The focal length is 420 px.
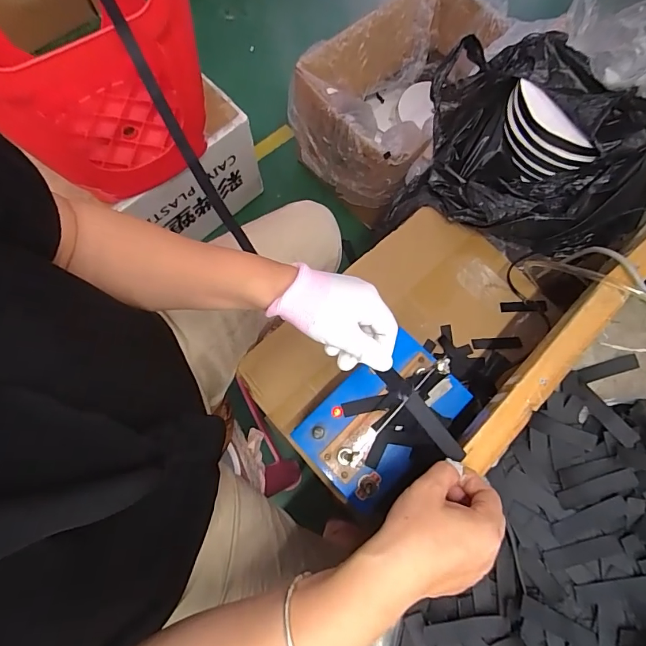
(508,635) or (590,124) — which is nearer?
(508,635)

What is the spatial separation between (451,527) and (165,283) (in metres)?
0.286

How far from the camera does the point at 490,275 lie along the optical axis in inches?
24.99

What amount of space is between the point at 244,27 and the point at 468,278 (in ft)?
4.198

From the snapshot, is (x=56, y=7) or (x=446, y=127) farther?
(x=56, y=7)

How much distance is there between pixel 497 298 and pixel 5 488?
60.6 centimetres

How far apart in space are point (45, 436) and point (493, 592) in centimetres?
35.9

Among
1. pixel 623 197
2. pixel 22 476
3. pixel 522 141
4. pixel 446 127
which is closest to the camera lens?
pixel 22 476

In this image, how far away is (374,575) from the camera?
0.278 metres

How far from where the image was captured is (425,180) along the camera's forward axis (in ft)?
2.307

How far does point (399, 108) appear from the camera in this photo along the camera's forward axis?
1.177m

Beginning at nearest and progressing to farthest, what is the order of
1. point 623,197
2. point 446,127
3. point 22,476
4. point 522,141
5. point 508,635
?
point 22,476, point 508,635, point 623,197, point 522,141, point 446,127

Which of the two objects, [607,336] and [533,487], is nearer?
[533,487]

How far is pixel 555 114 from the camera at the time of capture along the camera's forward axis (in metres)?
0.590

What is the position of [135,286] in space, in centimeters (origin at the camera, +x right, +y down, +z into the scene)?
(-15.4, -3.1, 34.9)

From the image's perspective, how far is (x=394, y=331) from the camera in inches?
15.26

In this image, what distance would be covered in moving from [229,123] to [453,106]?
466mm

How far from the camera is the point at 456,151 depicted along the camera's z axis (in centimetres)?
68.1

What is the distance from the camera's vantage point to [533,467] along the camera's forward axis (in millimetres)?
382

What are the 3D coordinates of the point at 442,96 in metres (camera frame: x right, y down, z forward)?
(0.210, -0.396, 0.708)

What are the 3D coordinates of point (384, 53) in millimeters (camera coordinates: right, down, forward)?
(155, -676, 1016)

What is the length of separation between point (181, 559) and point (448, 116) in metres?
0.765

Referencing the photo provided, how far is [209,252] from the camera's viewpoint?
0.359 m
